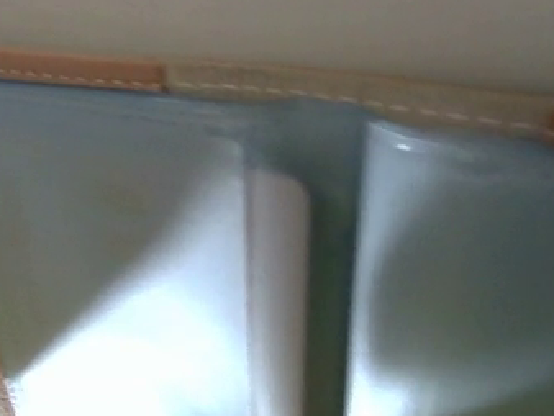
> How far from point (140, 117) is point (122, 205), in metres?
0.013
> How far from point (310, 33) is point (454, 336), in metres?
0.037
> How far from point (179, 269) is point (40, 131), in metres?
0.028
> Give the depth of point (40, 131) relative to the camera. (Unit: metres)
0.090
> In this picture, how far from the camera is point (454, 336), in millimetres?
73
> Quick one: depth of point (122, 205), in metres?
0.087
